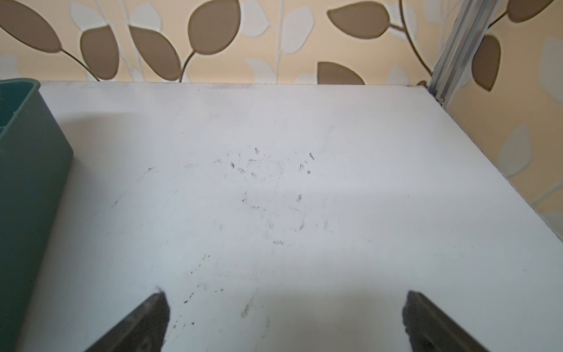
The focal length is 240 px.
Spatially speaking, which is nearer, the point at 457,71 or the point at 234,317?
the point at 234,317

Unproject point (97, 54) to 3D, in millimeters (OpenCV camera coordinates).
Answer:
(-345, -213, 450)

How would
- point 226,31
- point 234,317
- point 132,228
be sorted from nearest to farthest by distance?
point 234,317 → point 132,228 → point 226,31

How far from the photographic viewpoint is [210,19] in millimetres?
408

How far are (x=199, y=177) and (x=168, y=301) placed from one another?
126 millimetres

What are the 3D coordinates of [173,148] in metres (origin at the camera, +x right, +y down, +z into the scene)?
(-0.138, -0.033, 0.310)

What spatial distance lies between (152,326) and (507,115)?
0.478 meters

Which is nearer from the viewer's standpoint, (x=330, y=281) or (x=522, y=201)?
(x=330, y=281)

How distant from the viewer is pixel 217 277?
19.6 centimetres

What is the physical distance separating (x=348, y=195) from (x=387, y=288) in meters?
0.093

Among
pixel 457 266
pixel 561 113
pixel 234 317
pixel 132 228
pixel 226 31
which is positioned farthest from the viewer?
pixel 226 31

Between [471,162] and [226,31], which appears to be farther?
[226,31]

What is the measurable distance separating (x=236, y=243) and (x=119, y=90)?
1.229 feet

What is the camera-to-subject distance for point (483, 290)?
0.617 ft

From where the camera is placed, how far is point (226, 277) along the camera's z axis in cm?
19.6

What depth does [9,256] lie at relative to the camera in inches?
6.75

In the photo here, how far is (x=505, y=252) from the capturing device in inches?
8.28

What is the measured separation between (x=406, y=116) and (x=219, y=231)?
31.6 centimetres

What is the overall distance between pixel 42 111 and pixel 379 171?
1.186 feet

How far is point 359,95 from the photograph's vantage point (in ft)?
1.364

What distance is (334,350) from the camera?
16.2 centimetres

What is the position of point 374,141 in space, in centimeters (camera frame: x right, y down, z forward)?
(12.7, -4.4, 32.2)

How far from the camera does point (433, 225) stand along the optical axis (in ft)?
0.754
